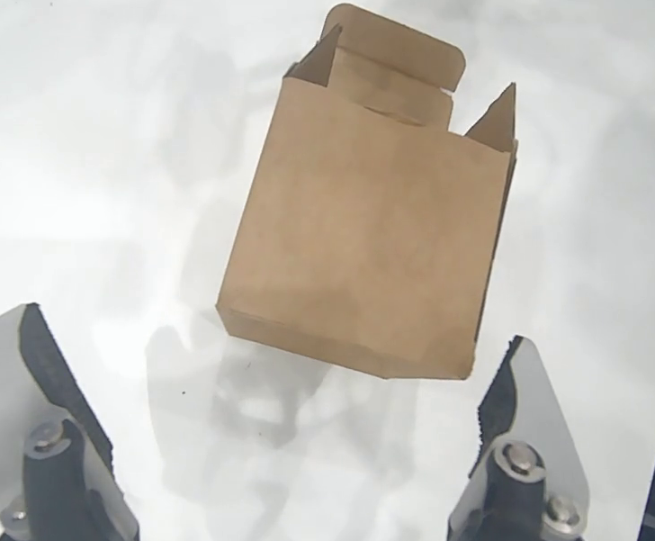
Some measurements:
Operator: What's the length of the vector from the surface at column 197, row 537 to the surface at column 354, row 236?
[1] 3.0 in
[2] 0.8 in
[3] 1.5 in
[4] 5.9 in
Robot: [4] 5.9 in
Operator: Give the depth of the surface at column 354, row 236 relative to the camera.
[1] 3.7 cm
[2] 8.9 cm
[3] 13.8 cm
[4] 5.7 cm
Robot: [3] 13.8 cm
